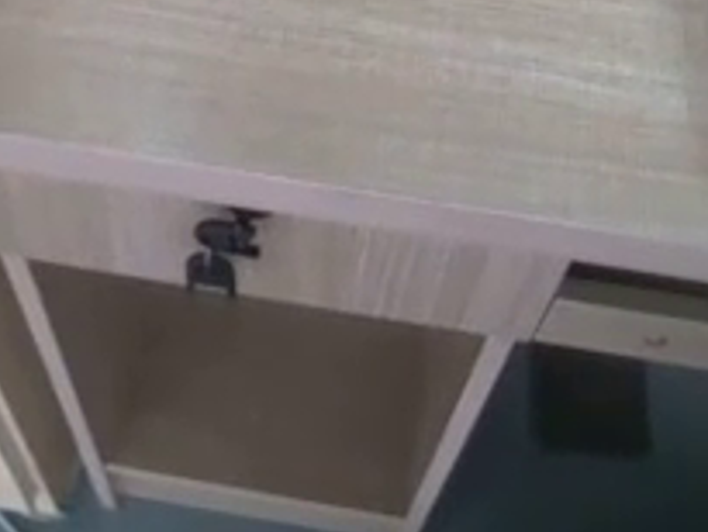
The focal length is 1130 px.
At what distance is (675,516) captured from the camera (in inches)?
44.04

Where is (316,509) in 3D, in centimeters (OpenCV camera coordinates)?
(-3.5, 20.3, 99.2)

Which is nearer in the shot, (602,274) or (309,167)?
(309,167)

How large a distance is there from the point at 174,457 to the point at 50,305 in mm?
330

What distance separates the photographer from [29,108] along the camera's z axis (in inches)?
17.40

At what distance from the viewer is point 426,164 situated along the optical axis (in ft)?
1.478

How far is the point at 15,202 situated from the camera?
1.669 ft

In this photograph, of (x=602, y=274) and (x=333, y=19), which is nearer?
(x=333, y=19)

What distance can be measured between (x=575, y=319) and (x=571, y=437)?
62.0cm

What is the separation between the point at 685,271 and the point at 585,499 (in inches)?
27.36

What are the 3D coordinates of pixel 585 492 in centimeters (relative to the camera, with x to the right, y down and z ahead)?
(21.2, 20.8, 112.0)

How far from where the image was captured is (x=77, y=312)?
2.438 feet

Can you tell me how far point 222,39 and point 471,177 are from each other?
118 millimetres

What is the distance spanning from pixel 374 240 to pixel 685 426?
2.468ft

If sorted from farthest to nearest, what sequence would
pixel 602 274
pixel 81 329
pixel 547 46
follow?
pixel 81 329, pixel 602 274, pixel 547 46

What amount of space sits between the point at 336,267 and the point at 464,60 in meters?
0.114

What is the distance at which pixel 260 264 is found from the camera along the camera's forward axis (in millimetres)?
520

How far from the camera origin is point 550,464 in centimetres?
113.0

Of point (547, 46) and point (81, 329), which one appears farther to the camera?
point (81, 329)

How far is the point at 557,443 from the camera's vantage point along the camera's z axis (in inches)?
44.88

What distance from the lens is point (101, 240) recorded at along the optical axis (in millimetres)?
524

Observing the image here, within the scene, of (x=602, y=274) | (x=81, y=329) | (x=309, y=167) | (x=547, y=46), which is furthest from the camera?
(x=81, y=329)

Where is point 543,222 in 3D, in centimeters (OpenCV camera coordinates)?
(7.1, -1.7, 44.6)
